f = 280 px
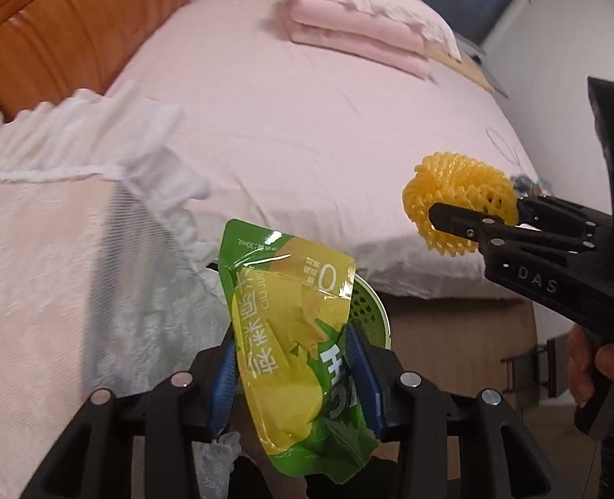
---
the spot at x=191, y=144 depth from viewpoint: 57 cm.
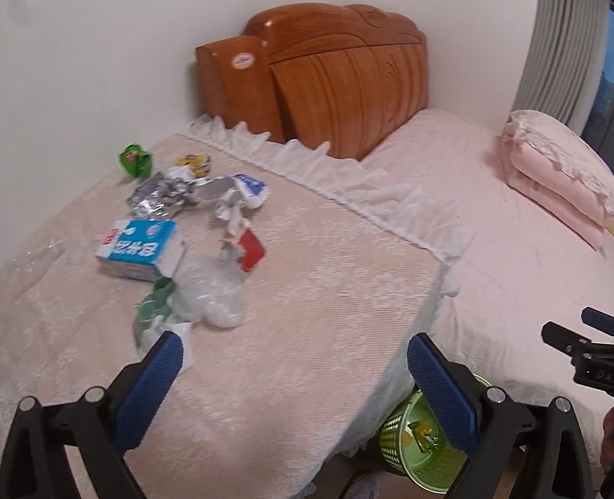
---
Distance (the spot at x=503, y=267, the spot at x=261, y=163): 75 cm.
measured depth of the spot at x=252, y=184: 34 cm.
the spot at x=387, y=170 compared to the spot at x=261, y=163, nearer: The spot at x=261, y=163.
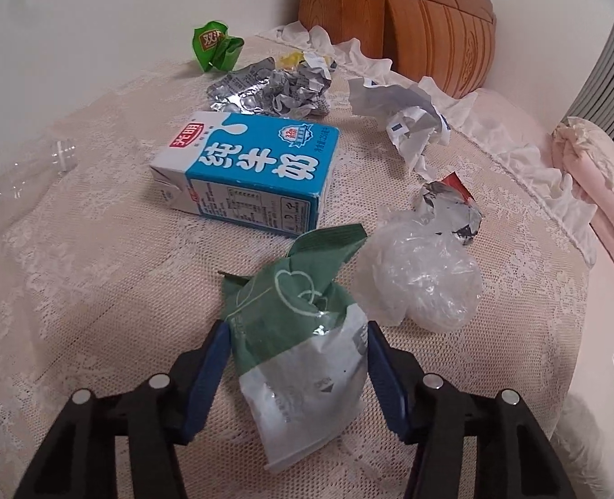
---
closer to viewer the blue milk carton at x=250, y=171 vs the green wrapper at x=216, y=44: The blue milk carton.
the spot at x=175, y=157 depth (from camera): 14 cm.
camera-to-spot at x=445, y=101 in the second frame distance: 143 cm.
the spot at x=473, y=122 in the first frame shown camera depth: 102 cm.
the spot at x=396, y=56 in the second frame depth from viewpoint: 95 cm.
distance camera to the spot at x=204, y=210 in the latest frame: 17 cm.
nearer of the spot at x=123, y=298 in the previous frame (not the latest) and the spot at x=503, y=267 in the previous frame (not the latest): The spot at x=123, y=298 in the previous frame (not the latest).
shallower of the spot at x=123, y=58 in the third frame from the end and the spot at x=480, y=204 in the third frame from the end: The spot at x=480, y=204 in the third frame from the end.
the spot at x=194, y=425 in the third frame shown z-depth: 7 cm.
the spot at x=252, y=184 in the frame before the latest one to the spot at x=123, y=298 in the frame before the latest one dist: 21 cm.
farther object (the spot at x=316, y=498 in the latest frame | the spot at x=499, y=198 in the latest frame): The spot at x=499, y=198 in the latest frame.
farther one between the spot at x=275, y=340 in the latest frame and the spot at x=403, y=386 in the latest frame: The spot at x=275, y=340 in the latest frame.
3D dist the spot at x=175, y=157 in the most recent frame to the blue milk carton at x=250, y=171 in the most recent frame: 5 cm.
